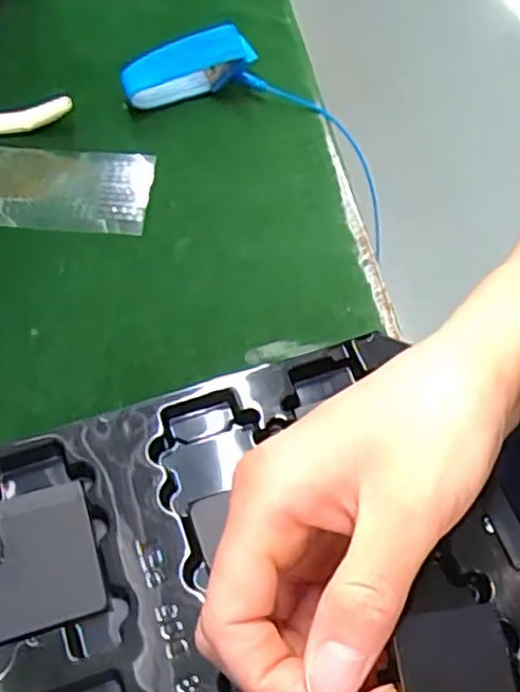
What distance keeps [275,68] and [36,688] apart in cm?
40.1

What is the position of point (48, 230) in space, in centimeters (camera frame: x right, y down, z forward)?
(-11.4, -6.1, 40.2)

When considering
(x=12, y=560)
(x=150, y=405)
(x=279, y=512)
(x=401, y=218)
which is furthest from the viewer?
(x=401, y=218)

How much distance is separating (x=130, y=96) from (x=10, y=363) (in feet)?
0.60

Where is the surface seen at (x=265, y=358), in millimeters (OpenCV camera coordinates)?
(3, 7, 359)

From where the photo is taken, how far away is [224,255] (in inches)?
15.48

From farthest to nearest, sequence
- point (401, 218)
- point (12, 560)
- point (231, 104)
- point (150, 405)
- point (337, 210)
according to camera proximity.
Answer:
point (401, 218), point (231, 104), point (337, 210), point (150, 405), point (12, 560)

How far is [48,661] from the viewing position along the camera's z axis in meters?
0.26

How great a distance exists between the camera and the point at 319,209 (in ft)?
1.35

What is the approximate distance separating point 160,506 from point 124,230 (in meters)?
0.18

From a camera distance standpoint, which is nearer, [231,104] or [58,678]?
[58,678]

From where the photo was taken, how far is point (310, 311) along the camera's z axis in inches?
14.58

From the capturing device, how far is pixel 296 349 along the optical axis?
35.9 centimetres

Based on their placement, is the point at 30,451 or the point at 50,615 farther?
the point at 30,451

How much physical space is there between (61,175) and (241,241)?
0.12m

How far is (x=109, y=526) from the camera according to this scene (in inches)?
11.52

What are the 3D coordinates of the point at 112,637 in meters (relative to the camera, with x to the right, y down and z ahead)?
(-0.059, 0.116, 0.273)

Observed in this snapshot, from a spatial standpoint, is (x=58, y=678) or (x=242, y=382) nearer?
(x=58, y=678)

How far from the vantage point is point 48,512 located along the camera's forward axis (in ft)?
0.98

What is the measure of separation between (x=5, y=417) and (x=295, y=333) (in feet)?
0.48

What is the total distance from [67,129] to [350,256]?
0.19 m

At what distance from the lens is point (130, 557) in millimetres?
283

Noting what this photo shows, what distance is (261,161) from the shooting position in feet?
1.42
